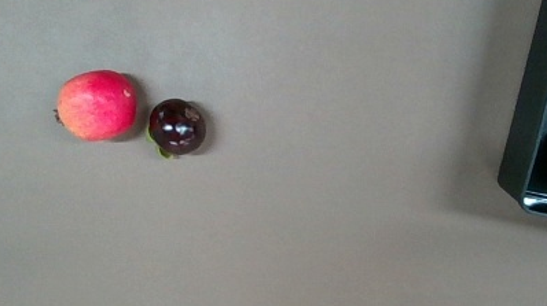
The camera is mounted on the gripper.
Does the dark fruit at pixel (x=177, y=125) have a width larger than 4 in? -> no
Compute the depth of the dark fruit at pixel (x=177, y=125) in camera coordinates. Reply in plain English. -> The camera's distance to the dark fruit at pixel (x=177, y=125) comes out to 21.9 in.
